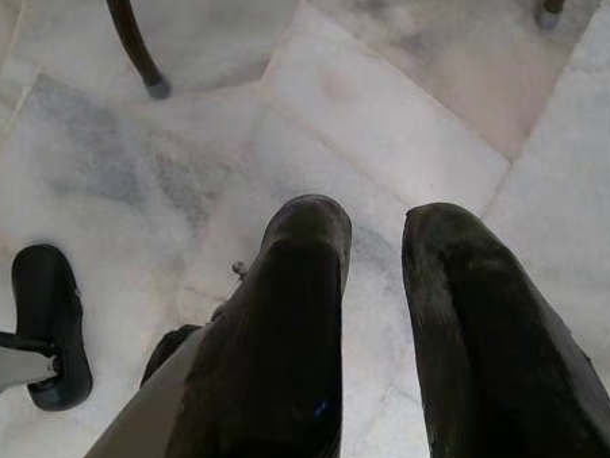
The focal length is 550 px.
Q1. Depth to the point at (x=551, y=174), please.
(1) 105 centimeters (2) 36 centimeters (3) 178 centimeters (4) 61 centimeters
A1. (4) 61 centimeters

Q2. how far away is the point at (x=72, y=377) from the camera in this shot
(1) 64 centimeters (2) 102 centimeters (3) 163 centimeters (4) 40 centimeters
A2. (1) 64 centimeters

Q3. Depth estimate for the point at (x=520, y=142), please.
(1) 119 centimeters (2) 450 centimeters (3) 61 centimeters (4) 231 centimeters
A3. (3) 61 centimeters

